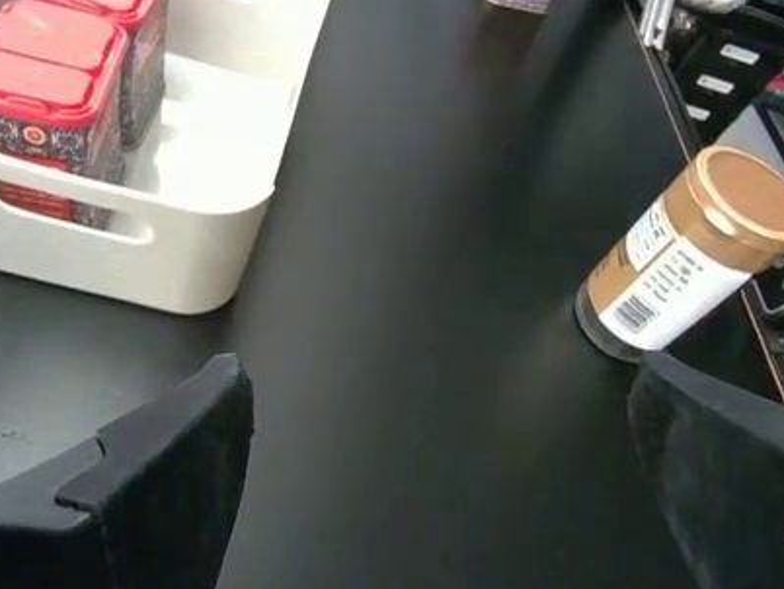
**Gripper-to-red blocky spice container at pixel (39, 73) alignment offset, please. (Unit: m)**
0.138 meters left, then 0.047 meters up

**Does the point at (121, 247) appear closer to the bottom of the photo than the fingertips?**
no

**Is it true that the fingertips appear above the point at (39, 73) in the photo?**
no

